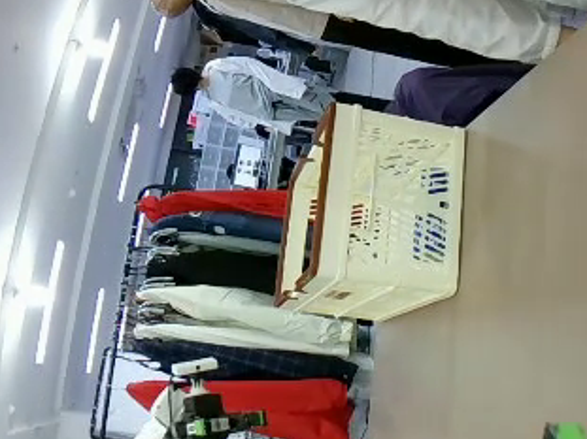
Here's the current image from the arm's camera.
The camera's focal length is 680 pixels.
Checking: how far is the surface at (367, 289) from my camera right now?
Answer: 0.95 metres
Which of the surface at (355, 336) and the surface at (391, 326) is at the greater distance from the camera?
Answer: the surface at (355, 336)
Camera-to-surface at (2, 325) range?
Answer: 4.40 metres
